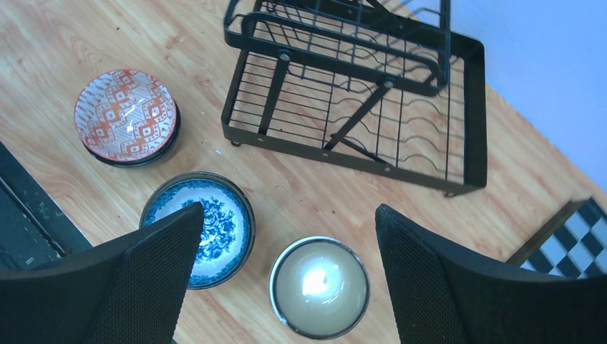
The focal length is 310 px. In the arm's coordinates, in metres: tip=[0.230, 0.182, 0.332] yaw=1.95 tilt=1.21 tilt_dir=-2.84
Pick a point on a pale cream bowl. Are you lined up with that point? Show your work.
Pale cream bowl: pixel (319, 279)
Spot straight below the gripper: (254, 254)
Gap right in the picture ≈ 0.075 m
Gap up in the picture ≈ -0.033 m
Picture right, in the arm's axes = (cos(yaw), sin(yaw)) = (cos(1.95), sin(1.95)) = (-0.370, 0.929)
Picture up, in the arm's axes = (-sin(yaw), cos(yaw)) = (-0.929, -0.370)
Move = gap right × picture right + gap up × picture up = 0.075 × (-0.370, 0.929) + (-0.033) × (-0.929, -0.370) = (0.003, 0.082) m
Target = tip + move = (0.230, 0.182) + (0.003, 0.082) = (0.233, 0.264) m
Length of the move = √(0.003² + 0.082²) = 0.082 m
Lined up (within 0.02 m)? 0.082 ≥ 0.02, so no
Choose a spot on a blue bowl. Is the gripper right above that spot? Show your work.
Blue bowl: pixel (197, 186)
Spot straight below the gripper: (254, 254)
Gap right in the picture ≈ -0.075 m
Gap up in the picture ≈ 0.070 m
Picture right, in the arm's axes = (cos(yaw), sin(yaw)) = (cos(1.95), sin(1.95)) = (-0.370, 0.929)
Picture up, in the arm's axes = (-sin(yaw), cos(yaw)) = (-0.929, -0.370)
Move = gap right × picture right + gap up × picture up = -0.075 × (-0.370, 0.929) + 0.070 × (-0.929, -0.370) = (-0.037, -0.096) m
Target = tip + move = (0.230, 0.182) + (-0.037, -0.096) = (0.193, 0.086) m
Length of the move = √((-0.037)² + (-0.096)²) = 0.103 m
Lined up (within 0.02 m)? 0.103 ≥ 0.02, so no
